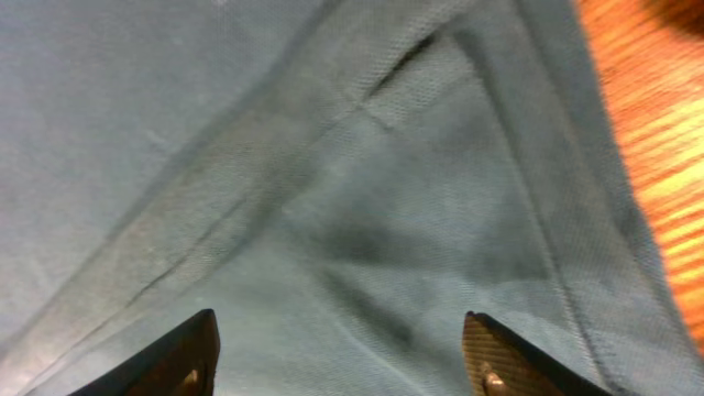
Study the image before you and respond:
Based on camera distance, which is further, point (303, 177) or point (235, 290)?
point (235, 290)

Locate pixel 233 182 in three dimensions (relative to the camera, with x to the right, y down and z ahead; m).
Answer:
(-0.041, -0.005, 0.126)

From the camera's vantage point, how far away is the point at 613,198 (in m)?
0.093

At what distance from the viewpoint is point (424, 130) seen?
10.0cm

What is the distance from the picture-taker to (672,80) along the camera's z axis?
3.18 inches

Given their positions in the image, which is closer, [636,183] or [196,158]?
[636,183]

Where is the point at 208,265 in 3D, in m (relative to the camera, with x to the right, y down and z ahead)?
(-0.057, 0.028, 0.145)

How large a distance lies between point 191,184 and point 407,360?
4.05 inches

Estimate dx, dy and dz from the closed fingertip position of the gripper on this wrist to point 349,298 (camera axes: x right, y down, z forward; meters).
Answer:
(0.000, 0.002, 0.034)

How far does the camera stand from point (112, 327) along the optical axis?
18.0cm

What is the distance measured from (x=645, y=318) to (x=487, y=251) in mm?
47

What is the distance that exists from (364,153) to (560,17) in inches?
2.32

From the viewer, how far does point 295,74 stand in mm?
106

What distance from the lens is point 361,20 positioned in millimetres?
95

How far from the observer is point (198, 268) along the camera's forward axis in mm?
147

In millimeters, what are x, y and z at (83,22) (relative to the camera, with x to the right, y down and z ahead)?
(-91, -60, 121)

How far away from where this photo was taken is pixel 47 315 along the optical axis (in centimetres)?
19.4

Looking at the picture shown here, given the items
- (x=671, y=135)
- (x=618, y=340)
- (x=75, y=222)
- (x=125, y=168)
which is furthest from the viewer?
(x=75, y=222)

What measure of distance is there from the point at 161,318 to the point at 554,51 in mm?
184

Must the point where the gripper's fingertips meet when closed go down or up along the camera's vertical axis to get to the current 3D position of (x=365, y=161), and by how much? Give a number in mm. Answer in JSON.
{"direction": "up", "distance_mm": 46}

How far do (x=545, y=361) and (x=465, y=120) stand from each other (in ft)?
0.196

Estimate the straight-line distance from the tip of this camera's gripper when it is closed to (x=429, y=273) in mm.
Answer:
35

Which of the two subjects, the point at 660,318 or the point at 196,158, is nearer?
the point at 660,318

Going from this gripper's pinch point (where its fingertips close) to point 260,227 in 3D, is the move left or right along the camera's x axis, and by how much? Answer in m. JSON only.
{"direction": "left", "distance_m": 0.032}

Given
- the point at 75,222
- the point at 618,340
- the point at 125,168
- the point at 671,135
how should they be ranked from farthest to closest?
the point at 75,222 > the point at 125,168 > the point at 618,340 > the point at 671,135

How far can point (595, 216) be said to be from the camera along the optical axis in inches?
3.76

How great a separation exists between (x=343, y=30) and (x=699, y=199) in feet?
0.328
